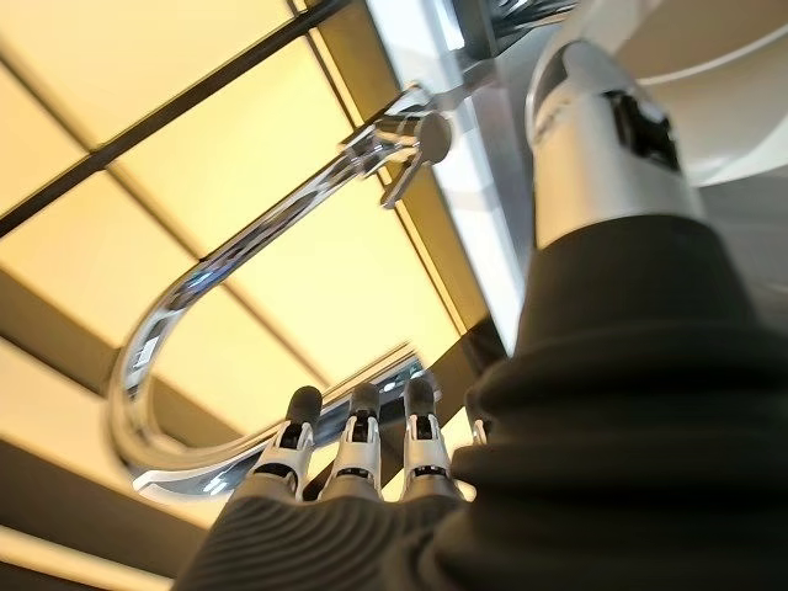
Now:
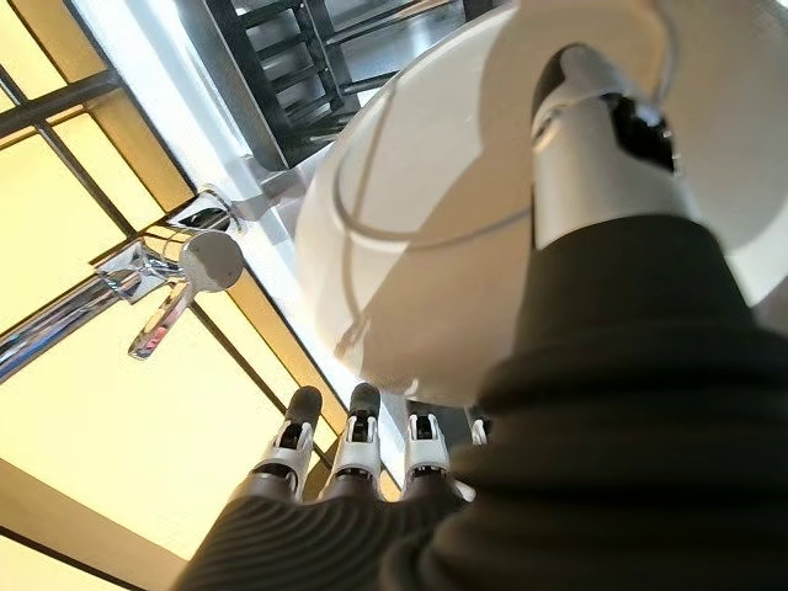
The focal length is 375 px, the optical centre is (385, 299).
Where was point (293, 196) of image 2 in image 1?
[485, 85]
